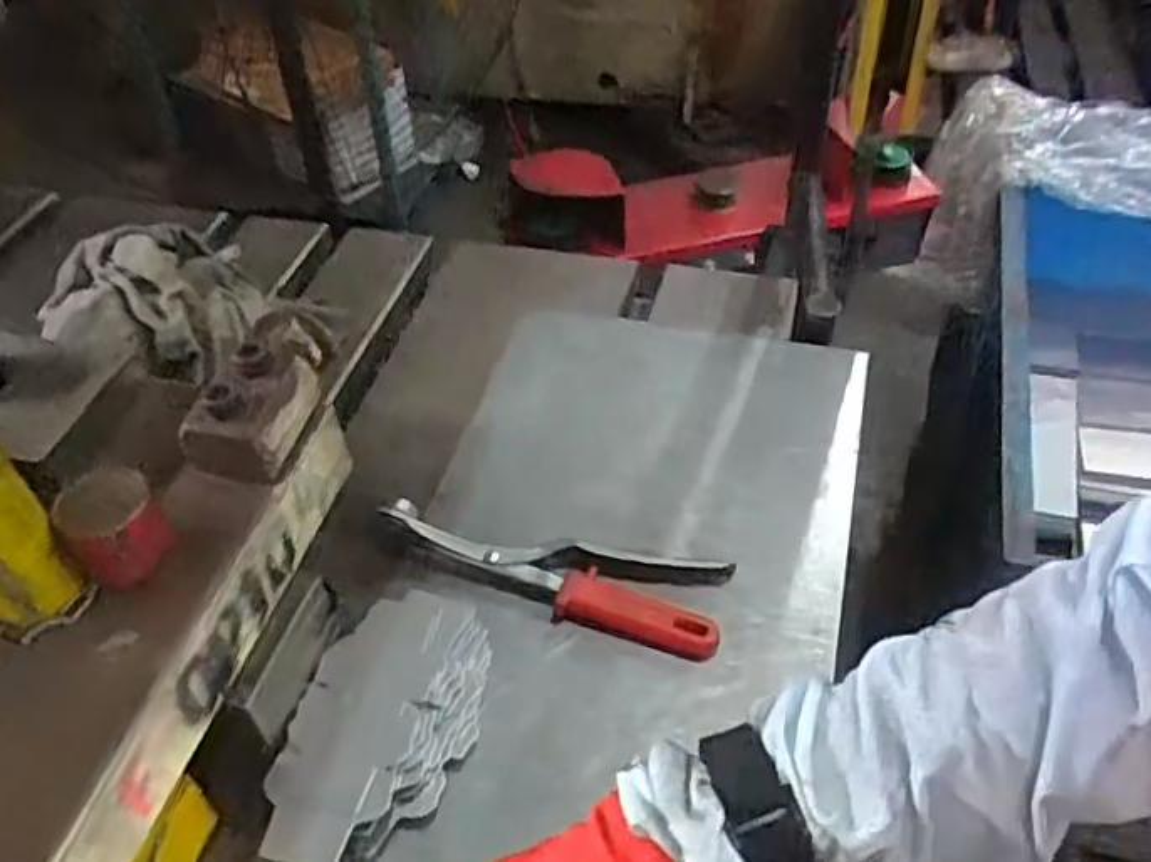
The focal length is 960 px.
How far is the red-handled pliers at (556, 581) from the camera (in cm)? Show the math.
Edge pixels: (378, 509), (725, 579)
Physical size parallel to the image plane ≈ 20.4 cm
Size in the image = sqrt((725 - 378)^2 + (579 - 509)^2) = 354 px
Depth = focal length * physical size / size in the image = 960 * 20.4 / 354 = 55.3 cm
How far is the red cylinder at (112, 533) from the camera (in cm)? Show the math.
Edge pixels: (84, 472), (143, 580)
Physical size parallel to the image plane ≈ 5.3 cm
Size in the image = sqrt((143 - 84)^2 + (580 - 472)^2) = 123 px
Depth = focal length * physical size / size in the image = 960 * 5.3 / 123 = 41.4 cm
